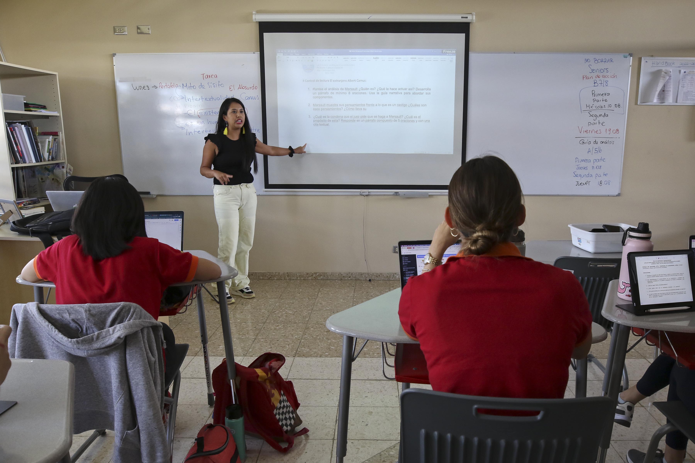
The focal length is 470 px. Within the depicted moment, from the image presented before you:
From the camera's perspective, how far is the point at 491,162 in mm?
1088

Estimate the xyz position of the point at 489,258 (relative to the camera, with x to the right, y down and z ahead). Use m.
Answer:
(0.31, 0.06, 1.04)

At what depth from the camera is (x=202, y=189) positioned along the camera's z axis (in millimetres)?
4199

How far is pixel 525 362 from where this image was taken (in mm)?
967

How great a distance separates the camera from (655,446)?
1.57 meters

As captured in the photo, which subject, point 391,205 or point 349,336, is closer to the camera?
point 349,336

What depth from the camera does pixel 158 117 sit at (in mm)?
4109

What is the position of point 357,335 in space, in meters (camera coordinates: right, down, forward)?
(0.03, 0.32, 1.44)

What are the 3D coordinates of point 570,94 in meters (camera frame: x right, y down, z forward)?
(1.87, -1.15, 3.97)

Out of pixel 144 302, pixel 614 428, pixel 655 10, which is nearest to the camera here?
pixel 144 302

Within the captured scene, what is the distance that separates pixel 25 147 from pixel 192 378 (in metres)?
2.42

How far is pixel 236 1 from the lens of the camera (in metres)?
3.90

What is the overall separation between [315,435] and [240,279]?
6.91 feet

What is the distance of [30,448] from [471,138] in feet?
12.5

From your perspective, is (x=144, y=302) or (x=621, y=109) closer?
(x=144, y=302)

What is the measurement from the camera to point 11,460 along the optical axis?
78 centimetres

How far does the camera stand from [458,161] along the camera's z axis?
4105 mm

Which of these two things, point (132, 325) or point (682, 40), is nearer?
point (132, 325)

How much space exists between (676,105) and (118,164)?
481 centimetres

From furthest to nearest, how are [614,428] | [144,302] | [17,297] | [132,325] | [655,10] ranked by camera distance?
[655,10] → [17,297] → [614,428] → [144,302] → [132,325]

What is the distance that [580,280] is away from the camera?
2188 millimetres

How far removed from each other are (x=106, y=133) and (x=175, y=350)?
3022 mm

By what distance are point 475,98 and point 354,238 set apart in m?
1.59
